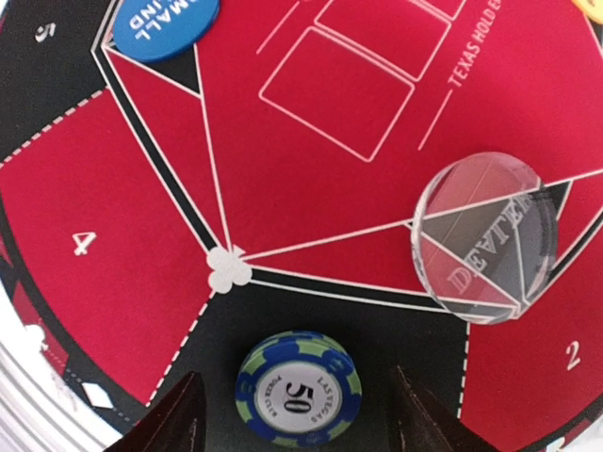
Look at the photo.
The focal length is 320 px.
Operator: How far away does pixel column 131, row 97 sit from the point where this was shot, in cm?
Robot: The camera is 11.0 centimeters from pixel column 131, row 97.
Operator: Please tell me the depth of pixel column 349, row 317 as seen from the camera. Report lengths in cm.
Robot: Somewhere near 10.7 centimeters.
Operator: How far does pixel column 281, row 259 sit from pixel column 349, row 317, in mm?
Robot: About 31 millimeters apart.
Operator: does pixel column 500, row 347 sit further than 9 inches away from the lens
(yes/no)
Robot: No
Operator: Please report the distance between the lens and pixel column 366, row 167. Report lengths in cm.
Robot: The camera is 10.7 centimeters from pixel column 366, row 167.
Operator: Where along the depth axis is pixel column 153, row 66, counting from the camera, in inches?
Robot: It's roughly 4.3 inches from the lens.
